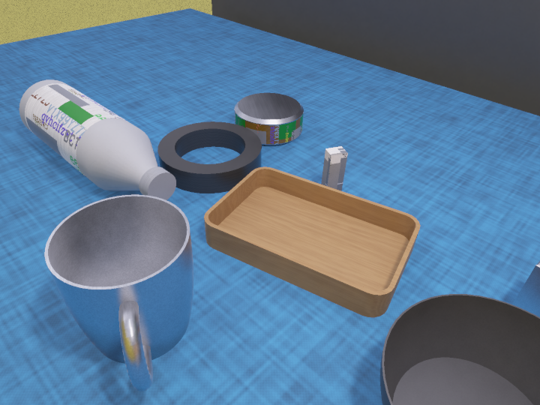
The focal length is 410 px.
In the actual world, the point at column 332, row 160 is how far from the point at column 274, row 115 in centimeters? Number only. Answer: 12.5
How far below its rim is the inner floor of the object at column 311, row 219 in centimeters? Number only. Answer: 2.2
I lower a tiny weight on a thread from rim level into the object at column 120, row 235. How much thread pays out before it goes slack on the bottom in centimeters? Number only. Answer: 7.6
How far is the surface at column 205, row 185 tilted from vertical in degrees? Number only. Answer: 0
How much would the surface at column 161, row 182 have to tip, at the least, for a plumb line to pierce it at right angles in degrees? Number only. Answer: 90
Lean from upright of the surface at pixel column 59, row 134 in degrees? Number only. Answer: 27
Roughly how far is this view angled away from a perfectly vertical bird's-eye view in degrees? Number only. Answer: 52
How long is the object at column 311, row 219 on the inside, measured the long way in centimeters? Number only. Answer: 15.7
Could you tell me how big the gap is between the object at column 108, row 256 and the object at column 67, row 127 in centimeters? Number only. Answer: 6.6
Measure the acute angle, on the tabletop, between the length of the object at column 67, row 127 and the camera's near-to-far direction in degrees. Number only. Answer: 48
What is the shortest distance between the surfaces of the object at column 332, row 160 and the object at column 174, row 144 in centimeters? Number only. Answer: 7.1
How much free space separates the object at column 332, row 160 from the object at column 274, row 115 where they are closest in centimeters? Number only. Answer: 9.6
